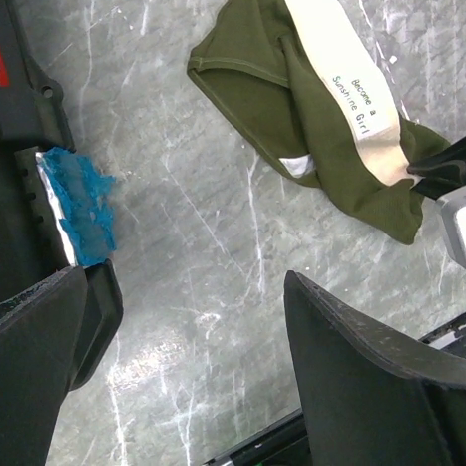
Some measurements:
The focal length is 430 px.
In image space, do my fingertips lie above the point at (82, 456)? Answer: yes
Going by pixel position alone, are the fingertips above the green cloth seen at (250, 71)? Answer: no
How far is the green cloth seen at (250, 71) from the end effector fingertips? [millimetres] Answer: 255
